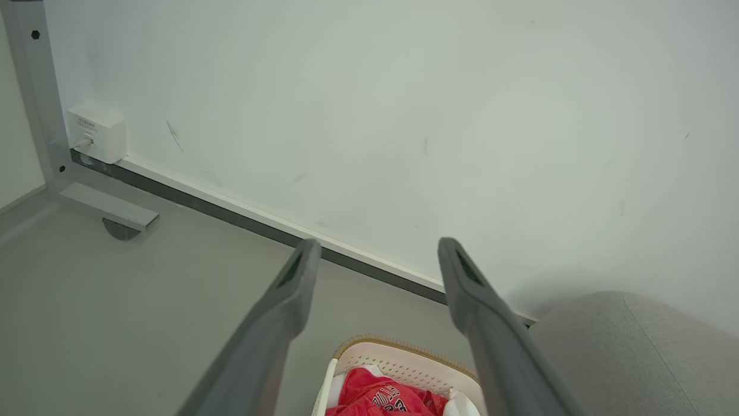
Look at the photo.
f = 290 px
**closer to camera: pixel (x=505, y=85) or pixel (x=106, y=153)? Answer in a sentence.**
Pixel (x=505, y=85) is nearer the lens.

**What distance separates pixel (x=683, y=367) from the camera? Tell me briefly.**
Looks like 41.1 centimetres.

**Could you estimate how far pixel (x=681, y=129) is from the camera? Answer in a sentence.**
I'd say 49.4 centimetres.

**distance from camera to pixel (x=589, y=324)? Tell me briefly.**
54.2 centimetres, roughly.

**which one closer to camera, pixel (x=573, y=204) or pixel (x=496, y=47)? Answer in a sentence.**
Pixel (x=496, y=47) is closest.

**how far pixel (x=681, y=129) from pixel (x=589, y=324)
Answer in a sentence.**
I get 39.5 centimetres.

**Q: distance between pixel (x=683, y=367) and pixel (x=505, y=85)? Tell me briefly.**
53.7 centimetres

